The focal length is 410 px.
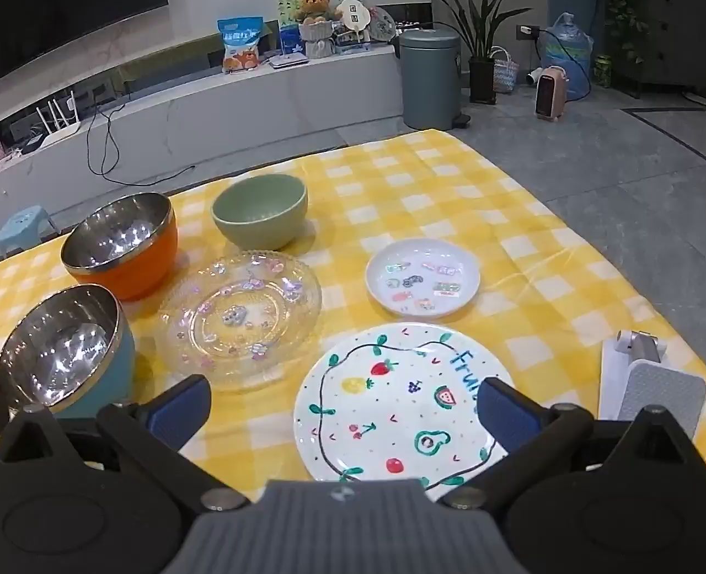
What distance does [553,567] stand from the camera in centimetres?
4.1

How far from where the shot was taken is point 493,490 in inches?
2.43

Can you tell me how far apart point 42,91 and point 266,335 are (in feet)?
6.208

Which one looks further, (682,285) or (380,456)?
(682,285)

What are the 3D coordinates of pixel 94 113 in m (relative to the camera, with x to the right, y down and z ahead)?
(-1.137, -0.760, 1.448)

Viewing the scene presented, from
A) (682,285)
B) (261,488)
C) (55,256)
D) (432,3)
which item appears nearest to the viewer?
(261,488)

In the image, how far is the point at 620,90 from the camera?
199.1 cm

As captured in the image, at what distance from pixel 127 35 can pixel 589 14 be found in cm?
249.6

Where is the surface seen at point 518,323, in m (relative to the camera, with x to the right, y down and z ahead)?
(0.130, 0.029, 0.308)

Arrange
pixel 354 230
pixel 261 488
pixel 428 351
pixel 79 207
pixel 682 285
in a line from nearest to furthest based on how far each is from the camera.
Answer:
1. pixel 261 488
2. pixel 428 351
3. pixel 354 230
4. pixel 682 285
5. pixel 79 207

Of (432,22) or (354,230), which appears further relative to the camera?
(432,22)

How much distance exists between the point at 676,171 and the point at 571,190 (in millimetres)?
629

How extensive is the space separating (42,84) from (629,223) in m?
2.346

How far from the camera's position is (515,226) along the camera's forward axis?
0.401 meters

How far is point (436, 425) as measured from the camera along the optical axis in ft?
0.822

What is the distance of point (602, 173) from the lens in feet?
4.079

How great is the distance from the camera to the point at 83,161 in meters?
1.389

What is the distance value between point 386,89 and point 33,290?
1.567 meters

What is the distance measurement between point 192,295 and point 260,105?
138.4 cm

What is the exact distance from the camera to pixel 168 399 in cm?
10.2

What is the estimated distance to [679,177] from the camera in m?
1.205

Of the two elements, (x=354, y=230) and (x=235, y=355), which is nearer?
(x=235, y=355)

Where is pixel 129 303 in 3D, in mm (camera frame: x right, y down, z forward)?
(-225, 18, 374)
